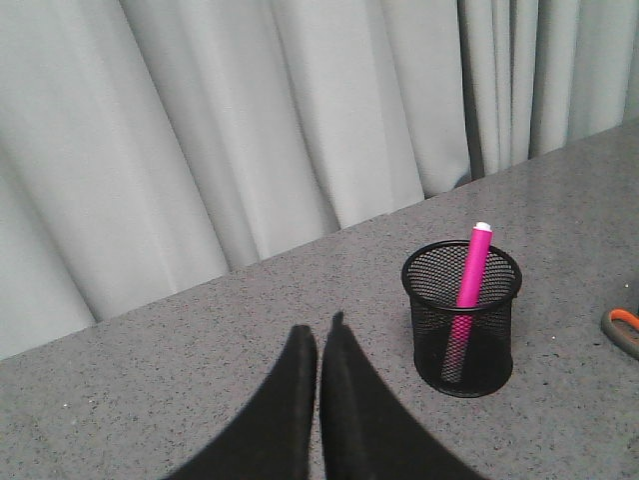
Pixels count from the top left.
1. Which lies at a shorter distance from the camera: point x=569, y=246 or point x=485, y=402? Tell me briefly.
Going with point x=485, y=402.
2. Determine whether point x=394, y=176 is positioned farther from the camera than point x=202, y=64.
Yes.
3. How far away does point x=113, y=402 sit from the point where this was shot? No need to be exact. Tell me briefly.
Its depth is about 46 cm.
